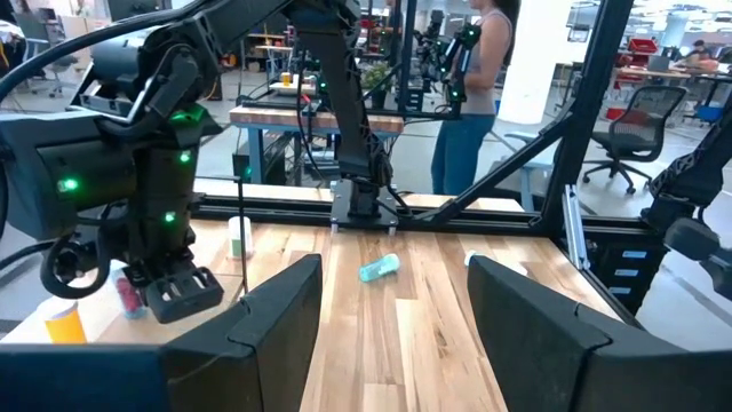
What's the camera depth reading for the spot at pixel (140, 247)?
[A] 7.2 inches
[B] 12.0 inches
B
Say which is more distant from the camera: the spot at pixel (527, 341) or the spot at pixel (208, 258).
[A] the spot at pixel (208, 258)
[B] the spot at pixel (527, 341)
A
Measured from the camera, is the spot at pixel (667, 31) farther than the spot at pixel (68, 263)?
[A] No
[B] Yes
B
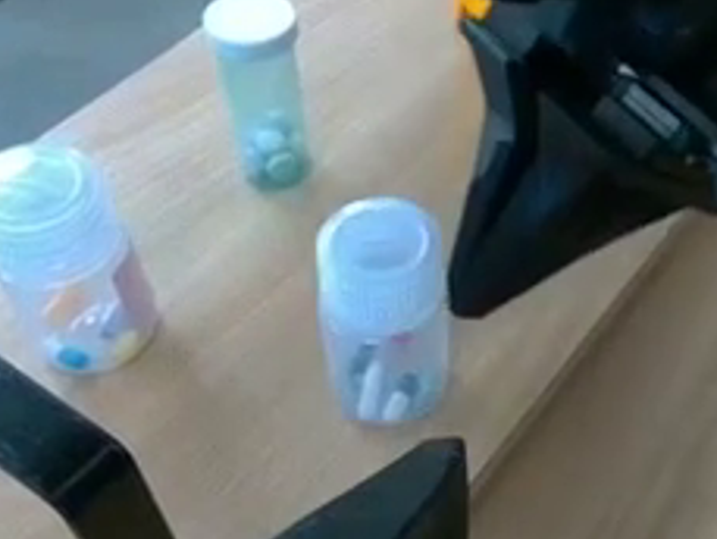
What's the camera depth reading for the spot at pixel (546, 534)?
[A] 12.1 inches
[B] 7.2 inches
A
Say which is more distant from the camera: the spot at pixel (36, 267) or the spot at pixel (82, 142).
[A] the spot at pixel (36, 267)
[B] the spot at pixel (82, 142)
B
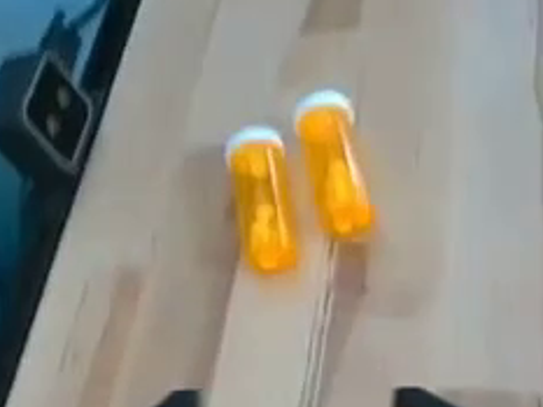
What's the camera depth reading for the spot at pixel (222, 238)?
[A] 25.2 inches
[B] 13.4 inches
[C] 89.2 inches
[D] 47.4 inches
B
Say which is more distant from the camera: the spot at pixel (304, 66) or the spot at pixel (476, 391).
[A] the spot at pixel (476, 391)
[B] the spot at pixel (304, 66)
B
